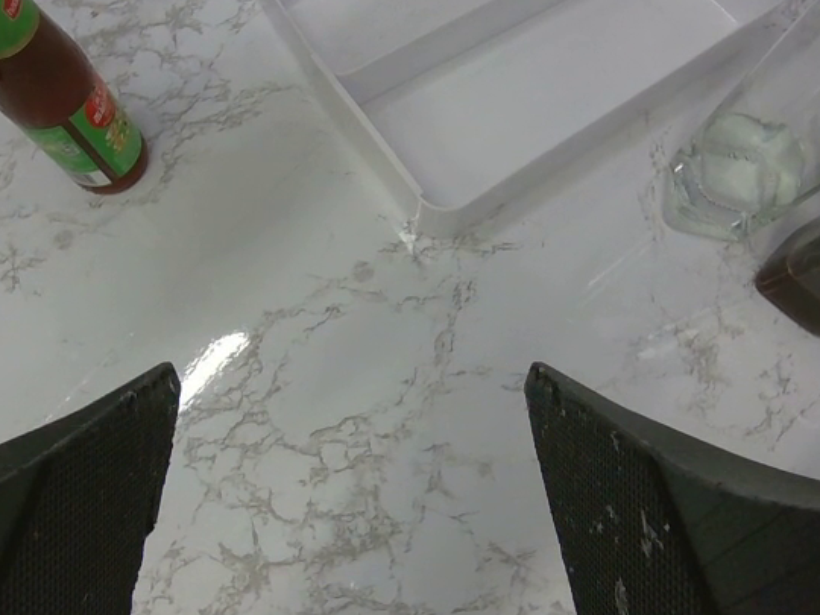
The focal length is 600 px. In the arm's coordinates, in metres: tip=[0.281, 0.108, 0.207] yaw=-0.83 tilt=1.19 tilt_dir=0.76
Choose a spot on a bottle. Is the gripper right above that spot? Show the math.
Bottle: pixel (28, 64)
Where the gripper would land: (366, 443)
Error right in the image ≈ -0.155 m
Error up in the image ≈ 0.164 m
Image right, in the arm's axes = (cos(yaw), sin(yaw)) = (cos(-0.83), sin(-0.83)) = (0.675, -0.738)
Image up, in the arm's axes = (-sin(yaw), cos(yaw)) = (0.738, 0.675)
Move = error right × image right + error up × image up = -0.155 × (0.675, -0.738) + 0.164 × (0.738, 0.675) = (0.016, 0.225) m
New position = tip + move = (0.281, 0.108) + (0.016, 0.225) = (0.297, 0.333) m
Distance to move = √(0.016² + 0.225²) = 0.226 m
Lined up (within 0.02 m)? 0.226 ≥ 0.02, so no
